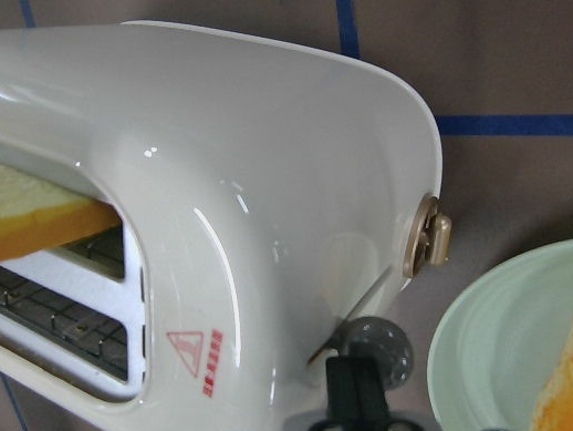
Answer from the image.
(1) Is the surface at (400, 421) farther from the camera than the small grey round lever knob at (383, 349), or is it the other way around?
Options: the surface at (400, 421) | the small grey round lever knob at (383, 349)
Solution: the small grey round lever knob at (383, 349)
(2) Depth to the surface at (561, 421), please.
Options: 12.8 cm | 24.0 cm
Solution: 24.0 cm
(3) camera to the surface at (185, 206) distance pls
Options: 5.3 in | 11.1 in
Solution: 5.3 in
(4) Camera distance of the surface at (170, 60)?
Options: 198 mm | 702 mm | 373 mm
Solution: 198 mm
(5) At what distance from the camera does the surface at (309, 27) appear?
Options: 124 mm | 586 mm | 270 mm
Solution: 270 mm
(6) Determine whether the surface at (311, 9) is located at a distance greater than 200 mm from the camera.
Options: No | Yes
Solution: Yes
